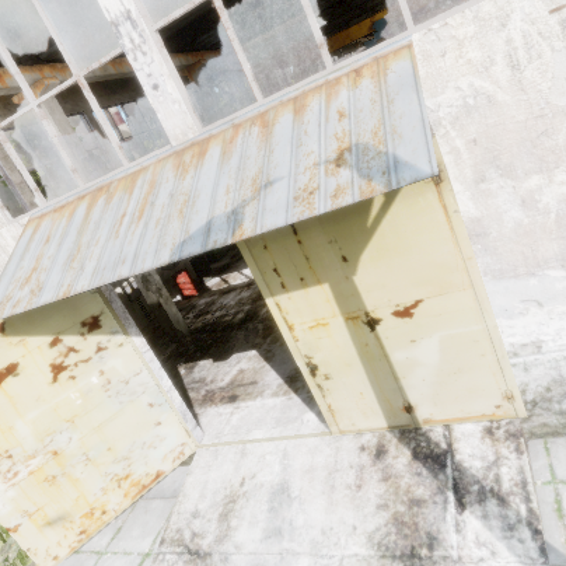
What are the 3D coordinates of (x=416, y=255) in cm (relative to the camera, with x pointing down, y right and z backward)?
(-35, 163, -535)

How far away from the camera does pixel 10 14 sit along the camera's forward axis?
435 inches

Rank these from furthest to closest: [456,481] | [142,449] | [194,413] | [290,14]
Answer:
[290,14], [194,413], [142,449], [456,481]

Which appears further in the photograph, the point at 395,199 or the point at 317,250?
the point at 317,250

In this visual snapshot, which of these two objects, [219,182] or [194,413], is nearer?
[219,182]

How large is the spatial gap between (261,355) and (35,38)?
1148 cm

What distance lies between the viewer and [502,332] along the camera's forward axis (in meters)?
5.49

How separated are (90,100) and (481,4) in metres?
4.86

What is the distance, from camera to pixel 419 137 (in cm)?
351

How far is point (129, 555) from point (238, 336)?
18.3 ft

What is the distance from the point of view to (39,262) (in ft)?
19.9

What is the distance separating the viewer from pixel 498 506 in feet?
17.7

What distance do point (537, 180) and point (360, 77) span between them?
2130 millimetres

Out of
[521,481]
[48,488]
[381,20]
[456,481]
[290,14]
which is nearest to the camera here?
[521,481]

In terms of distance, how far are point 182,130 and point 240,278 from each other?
446 inches

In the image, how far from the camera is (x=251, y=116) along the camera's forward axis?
16.6 ft

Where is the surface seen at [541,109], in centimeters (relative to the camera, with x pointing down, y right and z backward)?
(-171, 255, -419)

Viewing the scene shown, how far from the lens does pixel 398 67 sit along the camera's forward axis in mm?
4086

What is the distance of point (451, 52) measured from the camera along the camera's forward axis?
4200 mm

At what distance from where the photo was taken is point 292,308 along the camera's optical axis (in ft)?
20.8

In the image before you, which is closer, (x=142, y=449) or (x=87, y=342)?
(x=87, y=342)

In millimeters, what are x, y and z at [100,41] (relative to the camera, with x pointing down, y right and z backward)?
(-8731, -6541, -15839)

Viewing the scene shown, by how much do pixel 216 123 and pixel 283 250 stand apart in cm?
181
